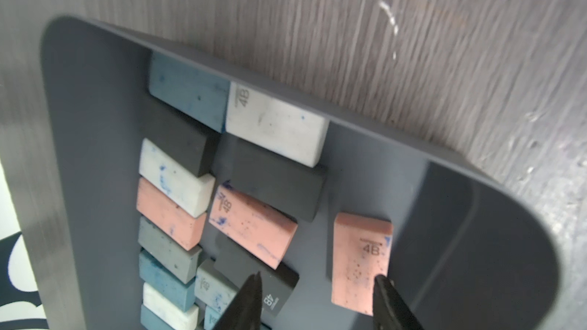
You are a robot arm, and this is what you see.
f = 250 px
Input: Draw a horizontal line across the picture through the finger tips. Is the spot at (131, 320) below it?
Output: Yes.
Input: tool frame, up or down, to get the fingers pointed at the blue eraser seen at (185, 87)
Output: up
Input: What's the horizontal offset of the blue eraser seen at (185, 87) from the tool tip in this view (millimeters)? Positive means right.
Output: -66
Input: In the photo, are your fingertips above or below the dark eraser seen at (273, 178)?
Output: Below.
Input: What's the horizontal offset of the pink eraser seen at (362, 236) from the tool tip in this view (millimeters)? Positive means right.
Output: +16
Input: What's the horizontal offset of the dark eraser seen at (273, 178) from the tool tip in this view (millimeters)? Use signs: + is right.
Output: -23
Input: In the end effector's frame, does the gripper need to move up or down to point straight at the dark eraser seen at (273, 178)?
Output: up
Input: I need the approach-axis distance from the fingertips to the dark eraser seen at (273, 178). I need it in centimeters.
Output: 3.2
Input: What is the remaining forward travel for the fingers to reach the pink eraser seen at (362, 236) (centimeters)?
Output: 1.6
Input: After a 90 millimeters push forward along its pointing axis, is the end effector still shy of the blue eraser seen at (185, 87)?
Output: No.
